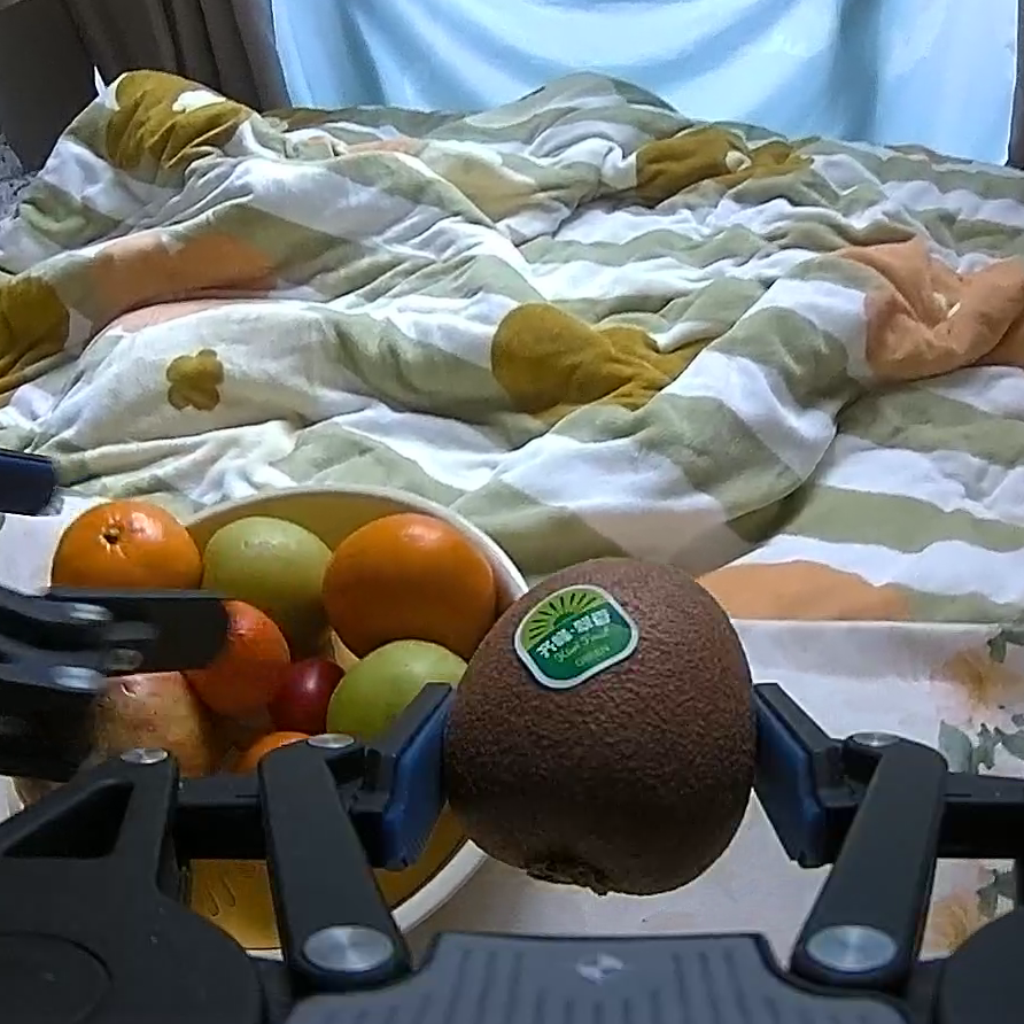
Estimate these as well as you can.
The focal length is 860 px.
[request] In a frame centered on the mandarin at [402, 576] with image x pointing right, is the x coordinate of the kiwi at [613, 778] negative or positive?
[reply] positive
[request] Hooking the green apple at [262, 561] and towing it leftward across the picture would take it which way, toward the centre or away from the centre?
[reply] away from the centre
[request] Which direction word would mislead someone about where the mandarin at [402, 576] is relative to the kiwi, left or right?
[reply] right
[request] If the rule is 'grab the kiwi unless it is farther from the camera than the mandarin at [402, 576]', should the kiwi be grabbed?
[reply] yes
